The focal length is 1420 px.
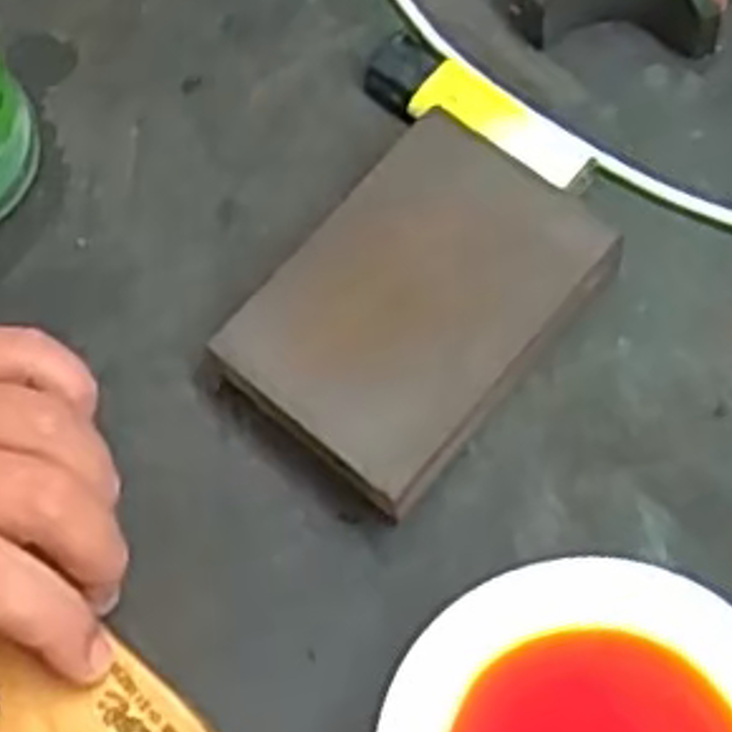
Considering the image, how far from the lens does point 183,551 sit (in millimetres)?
405

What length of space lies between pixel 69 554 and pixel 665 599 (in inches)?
5.91

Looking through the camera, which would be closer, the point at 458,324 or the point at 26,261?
the point at 458,324

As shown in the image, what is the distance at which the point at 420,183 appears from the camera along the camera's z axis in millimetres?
404

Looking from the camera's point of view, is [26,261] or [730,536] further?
[26,261]

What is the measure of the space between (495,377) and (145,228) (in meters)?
0.127

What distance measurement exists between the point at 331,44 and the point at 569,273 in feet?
0.395

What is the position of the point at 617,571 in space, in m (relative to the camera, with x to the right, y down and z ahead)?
(0.063, 0.051, 0.360)

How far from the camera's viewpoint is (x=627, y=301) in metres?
0.414

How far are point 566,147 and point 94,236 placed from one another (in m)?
0.149

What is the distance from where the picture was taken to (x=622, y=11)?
43.2cm

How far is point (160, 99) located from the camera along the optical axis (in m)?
0.454

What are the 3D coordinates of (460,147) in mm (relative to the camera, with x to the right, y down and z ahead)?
(28, -64, 409)

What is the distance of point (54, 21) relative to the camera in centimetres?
46.8

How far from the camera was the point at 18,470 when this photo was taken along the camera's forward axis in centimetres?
36.2

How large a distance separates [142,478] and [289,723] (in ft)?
0.266

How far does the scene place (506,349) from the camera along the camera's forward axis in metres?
0.387

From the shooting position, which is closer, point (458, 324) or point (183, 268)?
point (458, 324)

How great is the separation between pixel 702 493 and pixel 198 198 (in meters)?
0.176

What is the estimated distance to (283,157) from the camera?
1.443ft

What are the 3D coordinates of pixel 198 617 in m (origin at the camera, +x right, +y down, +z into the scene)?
(-0.046, 0.069, 0.398)
